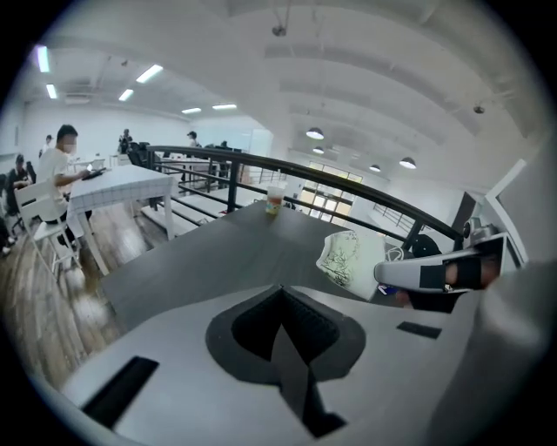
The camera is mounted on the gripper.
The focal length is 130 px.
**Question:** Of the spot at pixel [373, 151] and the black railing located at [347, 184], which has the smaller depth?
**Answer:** Pretty sure it's the black railing located at [347, 184].

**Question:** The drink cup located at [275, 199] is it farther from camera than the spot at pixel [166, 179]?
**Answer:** no

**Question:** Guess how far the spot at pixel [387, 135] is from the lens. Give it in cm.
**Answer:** 357.6cm.

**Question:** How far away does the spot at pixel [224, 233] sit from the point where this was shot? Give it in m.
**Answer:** Looks like 0.393m.

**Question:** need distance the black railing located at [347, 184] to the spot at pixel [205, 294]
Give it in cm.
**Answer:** Estimated: 83.6cm.

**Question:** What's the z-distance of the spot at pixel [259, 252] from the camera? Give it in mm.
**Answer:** Roughly 361mm.

